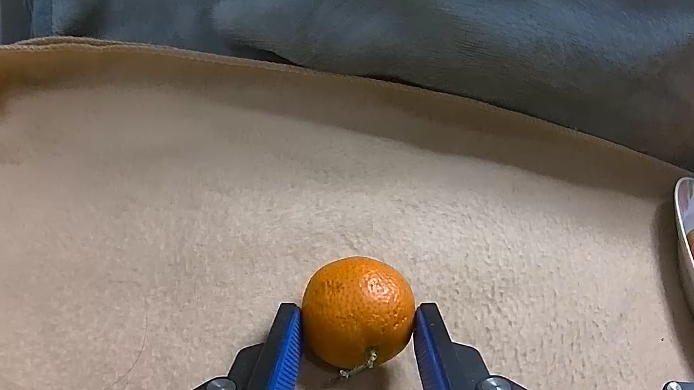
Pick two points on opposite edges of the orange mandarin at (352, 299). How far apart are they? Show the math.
True span ≈ 3.4 cm
Endpoints: (339, 259), (374, 366)
Span in pixels = √((374 - 339)² + (366 - 259)²) = 113 px
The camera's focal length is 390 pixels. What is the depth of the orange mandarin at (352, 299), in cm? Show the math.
Distance from the camera = focal length · true span / span in pixels = 390 · 3.4 / 113 = 11.7 cm
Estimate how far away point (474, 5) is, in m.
0.15
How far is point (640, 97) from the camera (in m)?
0.18
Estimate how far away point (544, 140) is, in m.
0.22
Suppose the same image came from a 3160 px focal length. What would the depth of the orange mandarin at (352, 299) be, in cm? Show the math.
Distance from the camera = focal length · true span / span in pixels = 3160 · 3.4 / 113 = 95.1 cm
